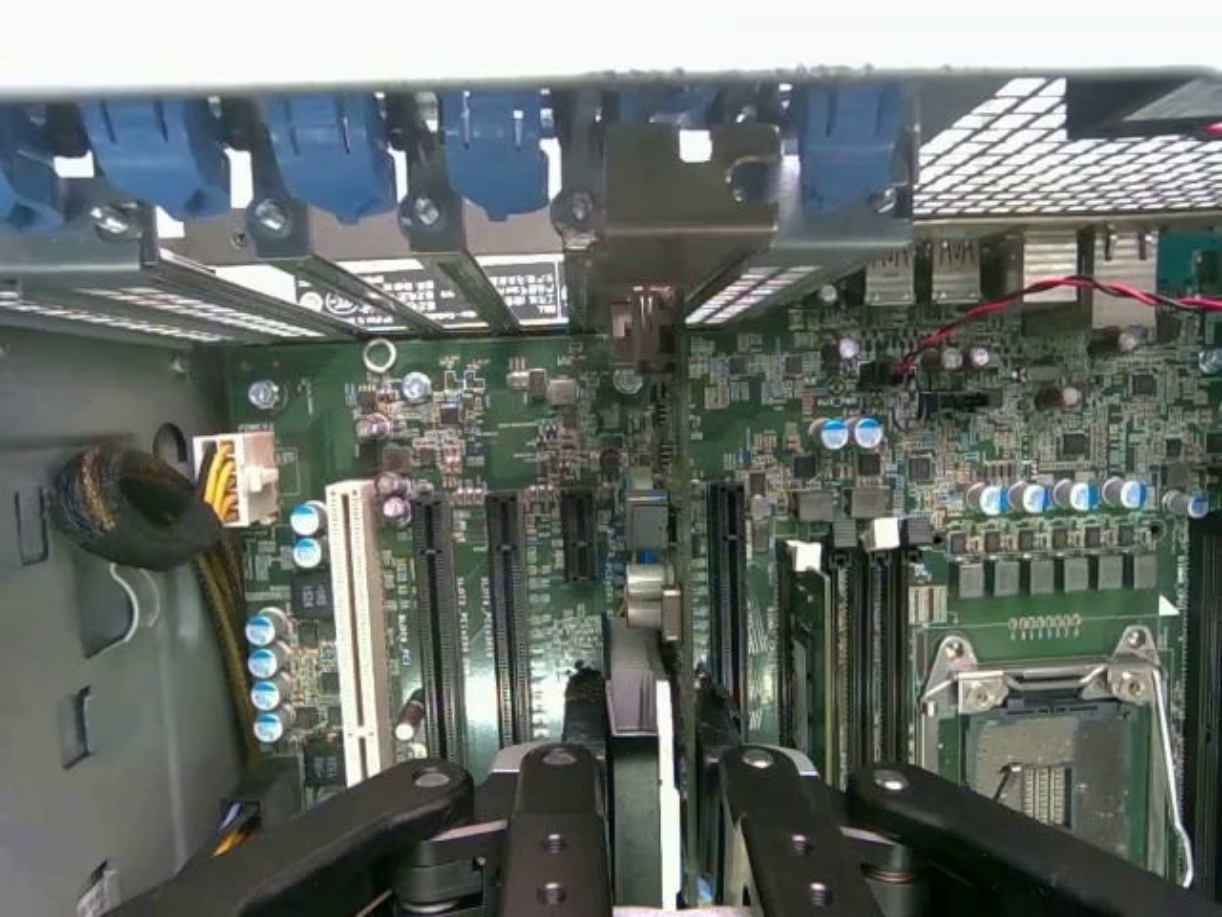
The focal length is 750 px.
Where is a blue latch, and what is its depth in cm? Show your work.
Location: (327, 155)
Opposite edges: (277, 166), (383, 143)
Size in the image = √((383 − 277)² + (166 − 143)²) = 108 px
Real size ≈ 1.2 cm
Depth = focal length × real size / size in the image = 750 × 1.2 / 108 = 8.3 cm
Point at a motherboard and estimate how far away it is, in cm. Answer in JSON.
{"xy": [499, 423], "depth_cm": 21.0}
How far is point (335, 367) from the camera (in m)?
0.207
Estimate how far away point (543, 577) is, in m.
0.213
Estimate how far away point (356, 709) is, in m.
0.201
